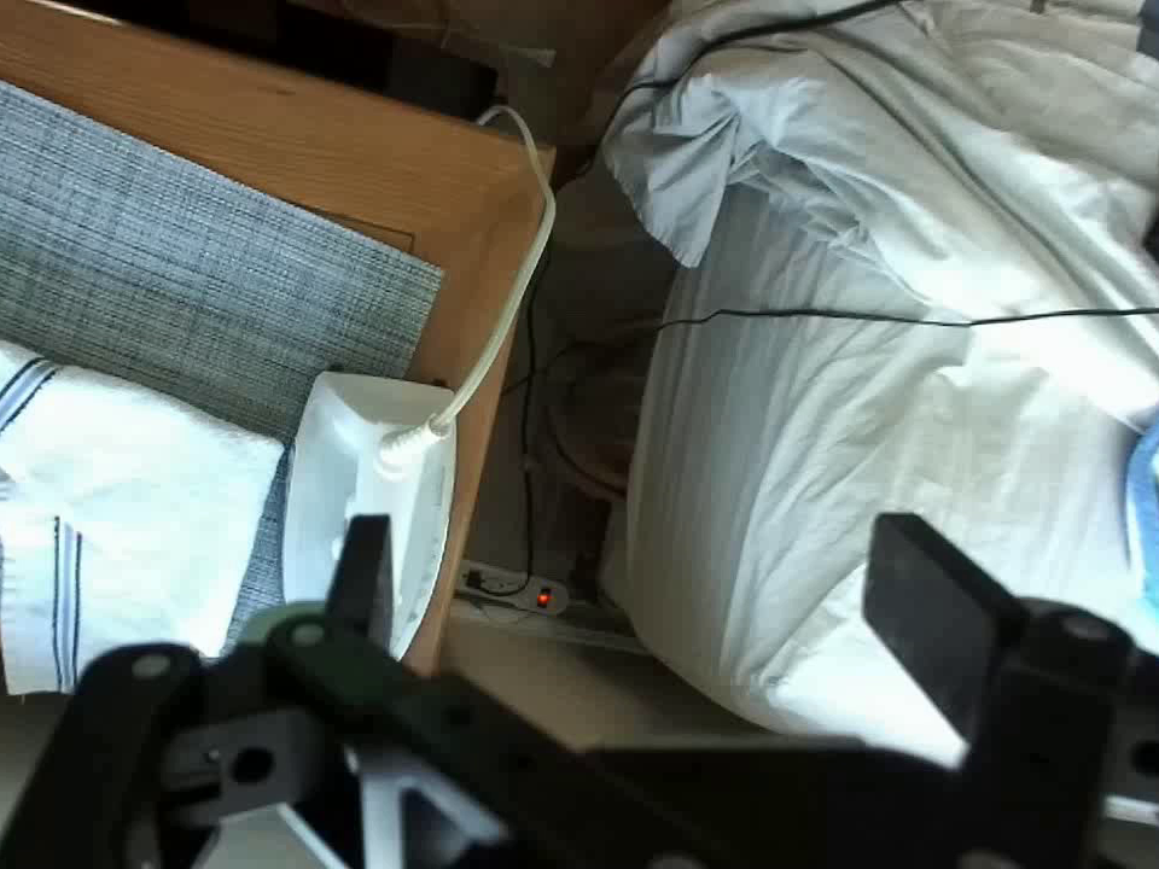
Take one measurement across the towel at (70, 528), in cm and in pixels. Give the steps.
True span: about 22.7 cm
Edges: (20, 693), (116, 378)
Span in the image = sqrt((116 - 20)^2 + (693 - 378)^2) = 329 px
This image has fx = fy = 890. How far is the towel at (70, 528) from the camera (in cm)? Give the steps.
Depth = focal length * true span / span in the image = 890 * 22.7 / 329 = 61.4 cm
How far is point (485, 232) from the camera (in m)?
0.625
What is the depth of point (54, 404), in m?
0.558
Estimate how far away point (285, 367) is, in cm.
61.3
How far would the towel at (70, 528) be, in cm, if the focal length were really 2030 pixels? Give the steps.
Depth = focal length * true span / span in the image = 2030 * 22.7 / 329 = 140.1 cm
